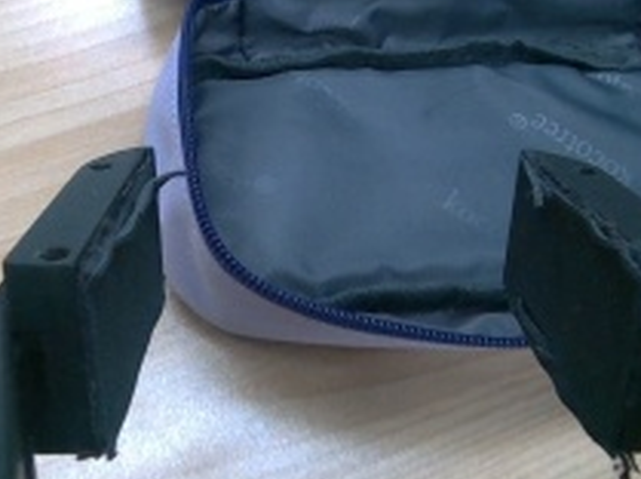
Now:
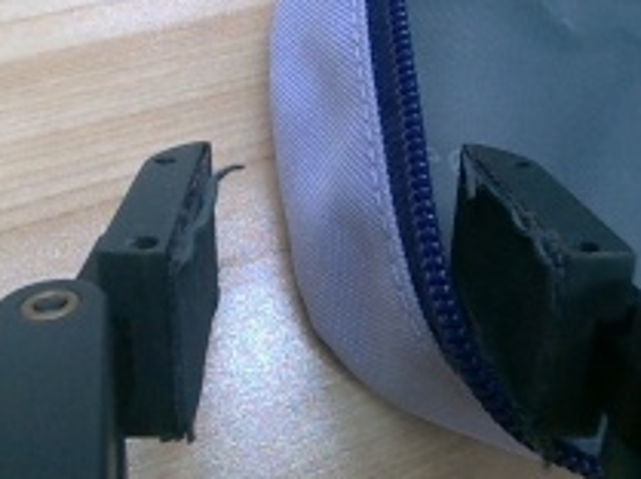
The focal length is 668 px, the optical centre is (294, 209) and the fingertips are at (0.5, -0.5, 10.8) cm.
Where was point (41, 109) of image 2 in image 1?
[3, 185]
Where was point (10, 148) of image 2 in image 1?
out of view
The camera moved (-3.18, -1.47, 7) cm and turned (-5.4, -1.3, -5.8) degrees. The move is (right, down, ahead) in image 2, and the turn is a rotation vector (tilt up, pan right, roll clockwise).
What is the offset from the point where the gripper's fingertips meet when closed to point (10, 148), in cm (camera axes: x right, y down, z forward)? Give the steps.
Same point in image 1: out of view, so can't triangulate
Depth by eye ≈ 12.2 cm
Right of the camera = (x − centre x) × depth / focal length = (10 − 294) × 12.2 / 668 = -5.2 cm
Down from the camera = (y − centre y) × depth / focal length = (148 − 209) × 12.2 / 668 = -1.1 cm
From the fingertips = (right, down, depth) − fingertips = (-5.2, -1.1, 12.2) − (0.5, -0.5, 10.8) = (-5.7, -0.6, 1.4) cm
If I closed now, would that point be between the fingertips? no
